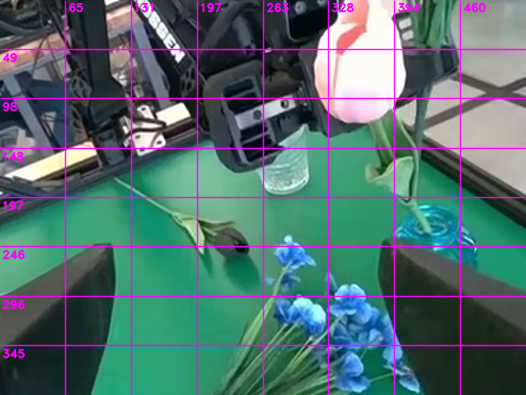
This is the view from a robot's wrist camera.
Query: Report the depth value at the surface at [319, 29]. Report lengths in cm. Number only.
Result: 33.2
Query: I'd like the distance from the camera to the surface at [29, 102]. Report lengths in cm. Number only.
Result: 198.5
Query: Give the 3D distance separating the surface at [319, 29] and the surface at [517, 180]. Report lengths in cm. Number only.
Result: 175.0
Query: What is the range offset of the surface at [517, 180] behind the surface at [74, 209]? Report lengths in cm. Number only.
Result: 113.3
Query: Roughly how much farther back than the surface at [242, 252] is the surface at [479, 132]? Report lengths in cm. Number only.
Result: 160.8
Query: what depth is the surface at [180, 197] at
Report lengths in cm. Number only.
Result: 66.3
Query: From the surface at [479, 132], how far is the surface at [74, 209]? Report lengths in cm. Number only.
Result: 190.3
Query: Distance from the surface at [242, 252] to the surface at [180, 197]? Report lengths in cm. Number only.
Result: 17.8
